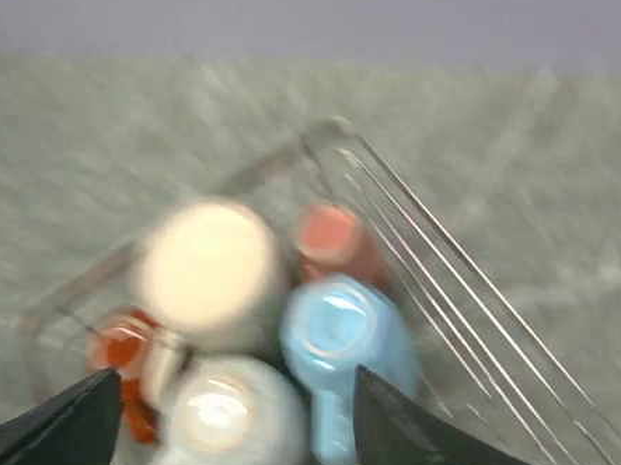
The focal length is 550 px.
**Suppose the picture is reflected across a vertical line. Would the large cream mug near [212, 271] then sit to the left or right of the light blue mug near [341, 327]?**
right

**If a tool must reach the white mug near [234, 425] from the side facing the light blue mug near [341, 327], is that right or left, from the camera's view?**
right

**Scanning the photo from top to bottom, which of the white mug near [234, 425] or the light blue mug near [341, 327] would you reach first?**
the light blue mug

